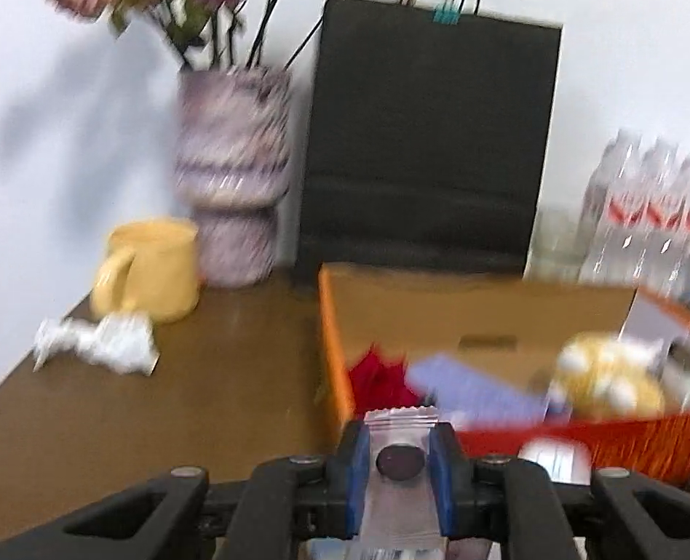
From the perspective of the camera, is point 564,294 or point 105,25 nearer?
point 564,294

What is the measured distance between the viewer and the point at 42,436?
327 mm

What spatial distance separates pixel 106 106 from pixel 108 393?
16.86 inches

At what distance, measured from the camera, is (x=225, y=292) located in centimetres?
58.8

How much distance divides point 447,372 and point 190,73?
0.389 meters

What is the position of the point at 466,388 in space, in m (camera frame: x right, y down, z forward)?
(0.094, 0.085, 0.412)

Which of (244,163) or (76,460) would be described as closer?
(76,460)

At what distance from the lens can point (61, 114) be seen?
2.125 feet

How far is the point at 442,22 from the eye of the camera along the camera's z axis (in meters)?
0.513

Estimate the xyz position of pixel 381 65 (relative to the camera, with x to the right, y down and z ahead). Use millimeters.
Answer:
(33, -220, 526)

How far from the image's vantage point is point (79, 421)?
0.348 meters

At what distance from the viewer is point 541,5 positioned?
587 mm

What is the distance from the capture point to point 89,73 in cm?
63.1

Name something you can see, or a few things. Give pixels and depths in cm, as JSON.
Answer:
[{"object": "small sachet", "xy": [401, 470], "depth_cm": 12.5}, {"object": "yellow mug", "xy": [150, 270], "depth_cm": 48.7}]

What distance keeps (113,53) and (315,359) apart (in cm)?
48.6

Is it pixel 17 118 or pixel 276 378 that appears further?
pixel 17 118

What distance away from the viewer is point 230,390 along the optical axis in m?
0.406

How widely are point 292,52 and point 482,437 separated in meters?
0.520
